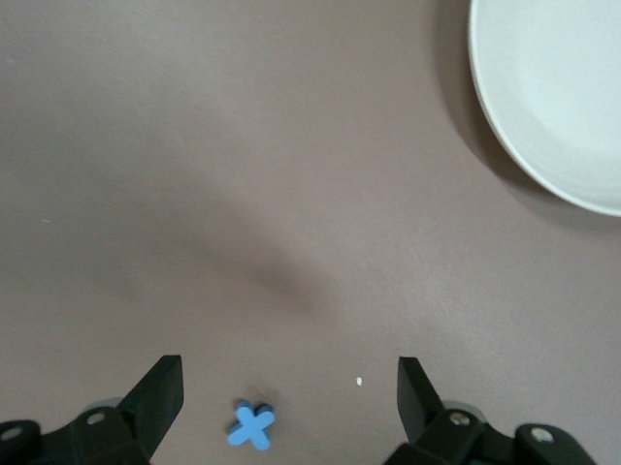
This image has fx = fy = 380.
lateral correction for the plate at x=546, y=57: Right.
Own-frame vertical fingertip shift toward the plate: Up.
the plate depth along approach from the fingertips: 0.067 meters.
